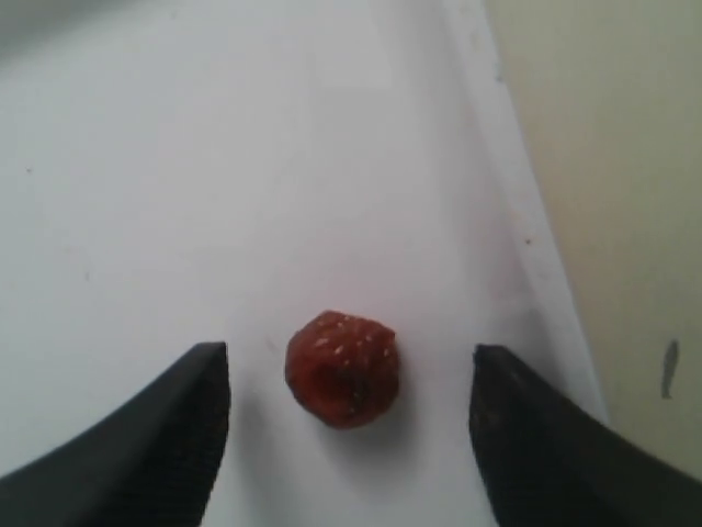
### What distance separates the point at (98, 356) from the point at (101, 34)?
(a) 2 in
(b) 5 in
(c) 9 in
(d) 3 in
d

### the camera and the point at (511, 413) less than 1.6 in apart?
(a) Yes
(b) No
b

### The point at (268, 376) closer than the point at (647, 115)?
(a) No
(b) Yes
a

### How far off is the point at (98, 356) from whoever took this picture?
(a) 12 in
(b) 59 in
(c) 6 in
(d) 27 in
c

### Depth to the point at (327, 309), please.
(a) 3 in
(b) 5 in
b

